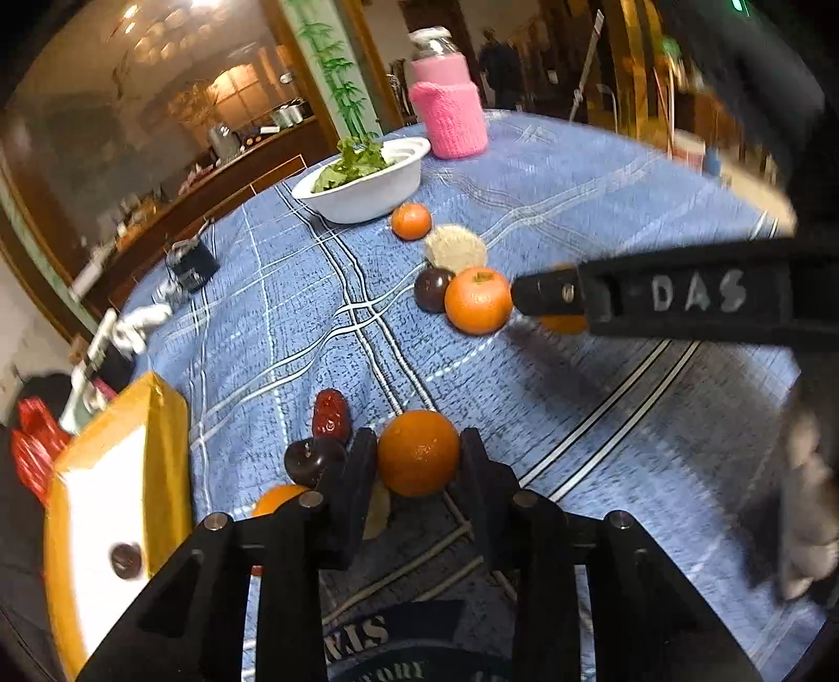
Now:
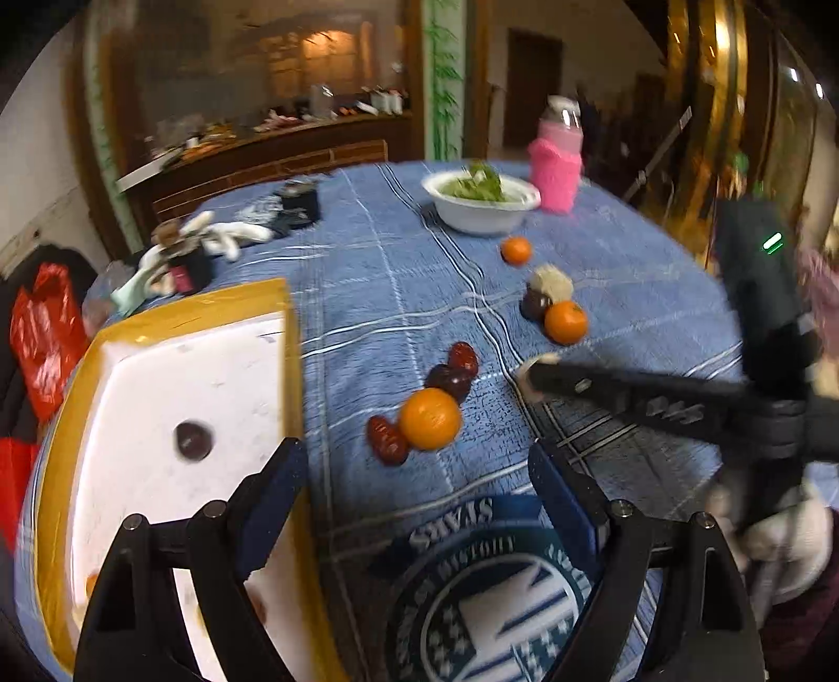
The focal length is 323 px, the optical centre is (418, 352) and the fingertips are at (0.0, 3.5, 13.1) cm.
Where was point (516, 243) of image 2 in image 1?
[405, 213]
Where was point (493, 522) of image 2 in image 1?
[389, 644]
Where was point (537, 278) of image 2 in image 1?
[429, 249]
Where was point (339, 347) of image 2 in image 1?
[215, 429]
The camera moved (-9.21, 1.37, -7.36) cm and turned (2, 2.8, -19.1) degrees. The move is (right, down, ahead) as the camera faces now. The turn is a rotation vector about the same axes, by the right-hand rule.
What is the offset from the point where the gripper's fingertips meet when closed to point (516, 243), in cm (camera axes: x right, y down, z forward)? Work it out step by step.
In image 1: (405, 213)
Lens distortion: too large to triangulate
Estimated depth ≈ 31.9 cm
Right of the camera ≈ 10.5 cm
Down from the camera ≈ -11.6 cm
Offset = (right, down, depth) − fingertips = (10.5, -11.6, 31.9) − (0.0, 3.5, 13.1) = (10.5, -15.1, 18.8) cm
Between the fingers? no
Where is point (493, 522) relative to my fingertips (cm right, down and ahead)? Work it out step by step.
In image 1: (389, 644)
Lens distortion: too large to triangulate
Estimated depth ≈ 15.3 cm
Right of the camera ≈ 4.0 cm
Down from the camera ≈ 9.1 cm
Offset = (right, down, depth) − fingertips = (4.0, 9.1, 15.3) − (0.0, 3.5, 13.1) = (4.0, 5.6, 2.2) cm
Between the fingers? no
